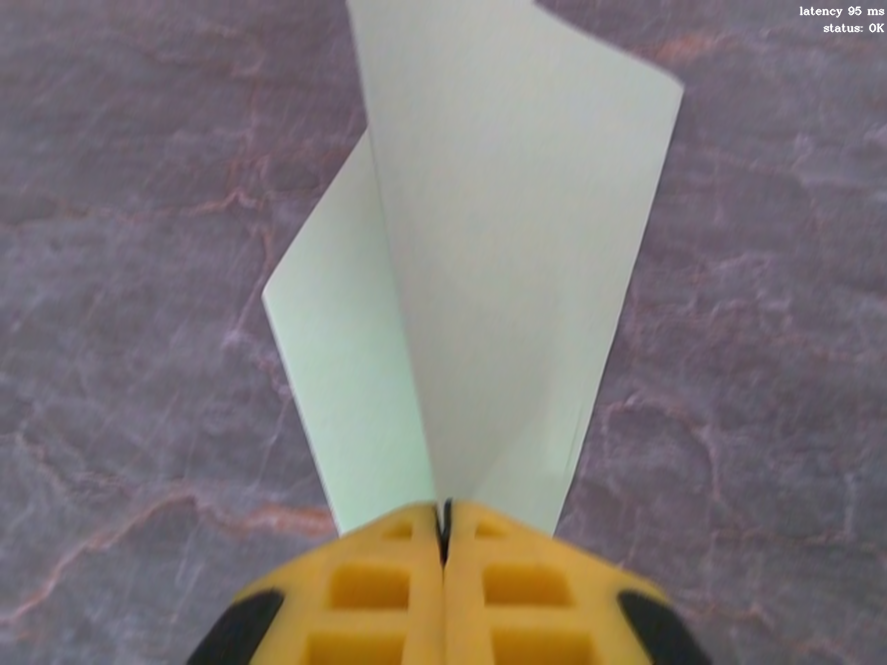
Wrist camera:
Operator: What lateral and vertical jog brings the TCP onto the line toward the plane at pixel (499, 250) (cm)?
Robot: Right: 1.3 cm; up: 2.8 cm
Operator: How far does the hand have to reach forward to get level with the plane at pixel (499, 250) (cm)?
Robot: ~7.0 cm
